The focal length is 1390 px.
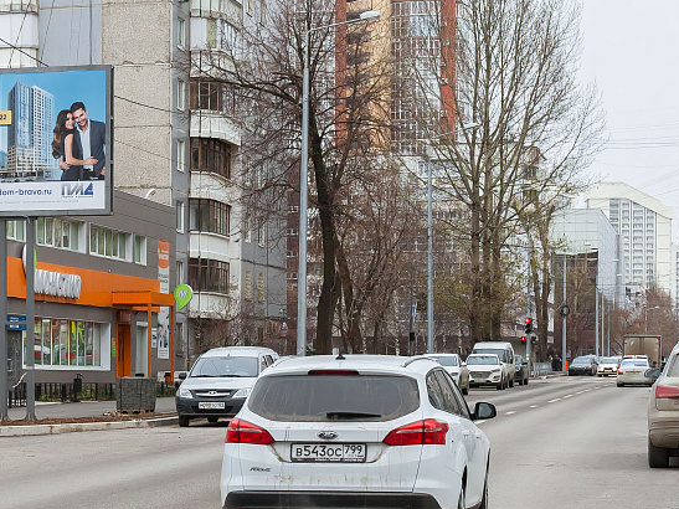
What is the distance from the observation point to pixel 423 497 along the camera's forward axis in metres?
8.83

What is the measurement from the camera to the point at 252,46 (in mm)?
43817

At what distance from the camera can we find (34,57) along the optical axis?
62.9 meters

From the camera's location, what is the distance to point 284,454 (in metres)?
9.01

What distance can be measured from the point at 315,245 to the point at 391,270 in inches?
226

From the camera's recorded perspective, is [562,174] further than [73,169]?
Yes

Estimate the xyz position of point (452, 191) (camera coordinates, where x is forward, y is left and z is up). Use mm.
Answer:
(62284, -5090, 2826)

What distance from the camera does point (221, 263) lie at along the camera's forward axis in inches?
2600

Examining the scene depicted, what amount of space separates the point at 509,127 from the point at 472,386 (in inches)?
459

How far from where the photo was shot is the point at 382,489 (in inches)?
348

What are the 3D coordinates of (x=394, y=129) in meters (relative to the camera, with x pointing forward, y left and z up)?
(45.21, -1.78, 4.07)

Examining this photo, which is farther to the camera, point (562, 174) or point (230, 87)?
point (562, 174)

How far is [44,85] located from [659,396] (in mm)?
16042

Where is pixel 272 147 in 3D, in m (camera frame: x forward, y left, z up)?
(46.31, 2.23, 3.58)

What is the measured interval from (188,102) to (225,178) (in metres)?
3.92

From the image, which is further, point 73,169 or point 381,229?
point 381,229

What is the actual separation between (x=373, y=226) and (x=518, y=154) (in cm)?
864

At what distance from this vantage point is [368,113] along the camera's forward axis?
43.2 m

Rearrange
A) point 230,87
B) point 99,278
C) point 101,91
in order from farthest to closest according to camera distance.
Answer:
1. point 99,278
2. point 230,87
3. point 101,91

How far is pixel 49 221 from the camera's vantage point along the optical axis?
156 feet

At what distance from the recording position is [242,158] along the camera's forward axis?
65.6 metres

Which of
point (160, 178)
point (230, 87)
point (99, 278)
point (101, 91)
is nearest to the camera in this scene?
point (101, 91)

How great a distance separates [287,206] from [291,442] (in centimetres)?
4492
